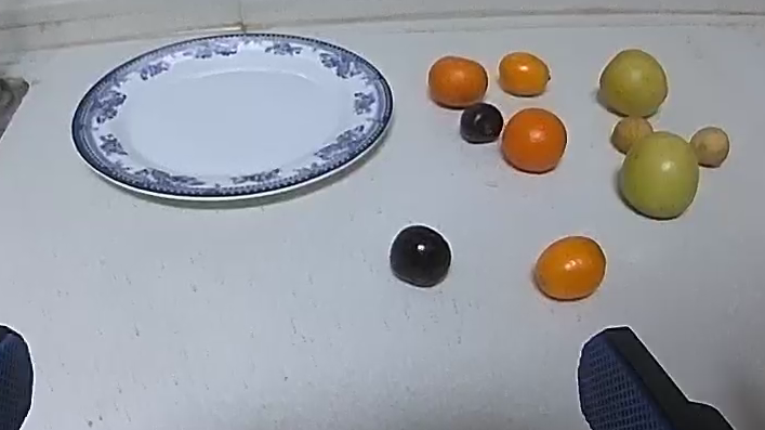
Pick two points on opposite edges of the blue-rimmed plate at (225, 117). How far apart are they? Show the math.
True span ~ 21.2 cm
Edges: (74, 117), (390, 117)
Span in the image = 390 - 74 = 316 px
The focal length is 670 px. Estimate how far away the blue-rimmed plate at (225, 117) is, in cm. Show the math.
Distance = focal length * true span / span in the image = 670 * 21.2 / 316 = 44.9 cm
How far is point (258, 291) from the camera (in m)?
0.31
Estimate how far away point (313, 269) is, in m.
0.32
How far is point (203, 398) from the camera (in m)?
0.26
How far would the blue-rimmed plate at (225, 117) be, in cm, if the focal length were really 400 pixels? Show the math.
Distance = focal length * true span / span in the image = 400 * 21.2 / 316 = 26.8 cm
